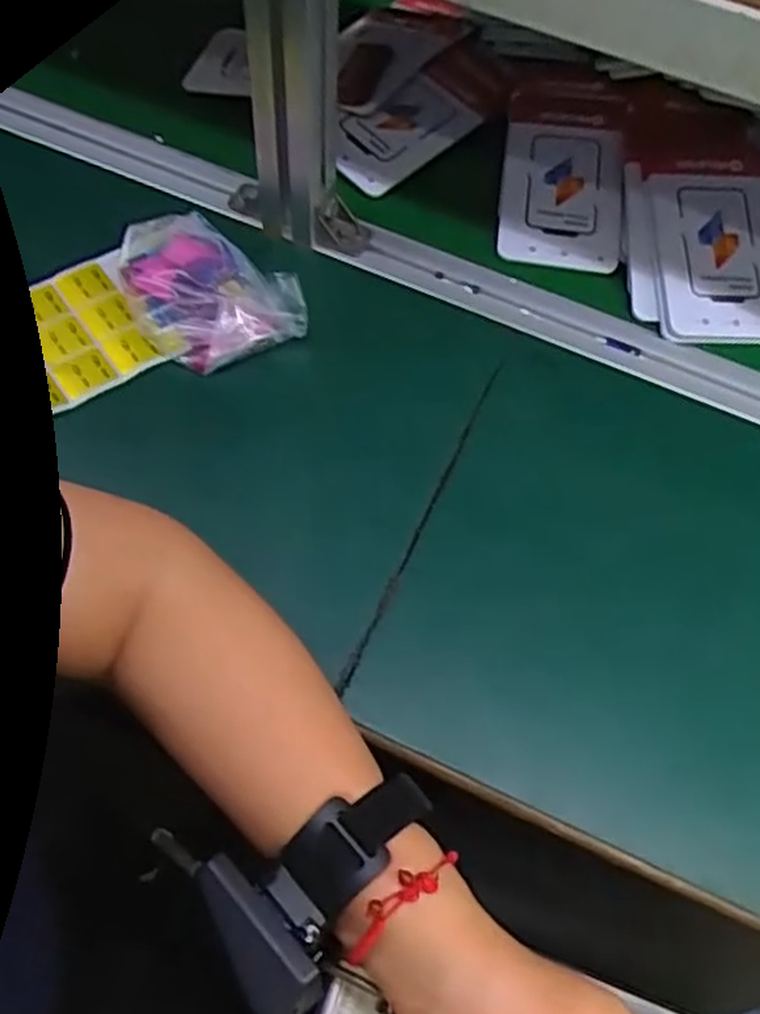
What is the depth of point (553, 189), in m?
0.593
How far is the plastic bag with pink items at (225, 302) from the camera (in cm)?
53.0
